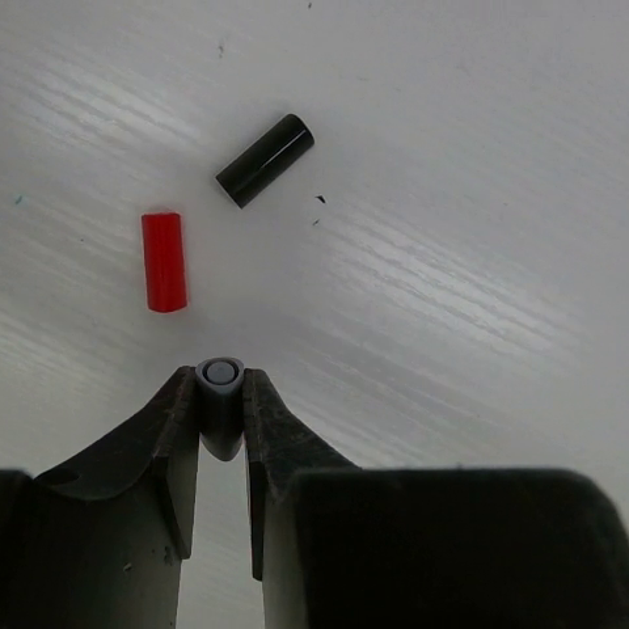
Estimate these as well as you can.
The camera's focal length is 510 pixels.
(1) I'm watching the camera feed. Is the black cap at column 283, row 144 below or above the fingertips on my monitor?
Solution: above
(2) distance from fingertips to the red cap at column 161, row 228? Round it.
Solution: ~2 inches
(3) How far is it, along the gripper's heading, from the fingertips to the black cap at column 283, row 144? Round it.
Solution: ~2 inches
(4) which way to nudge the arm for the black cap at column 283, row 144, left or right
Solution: right
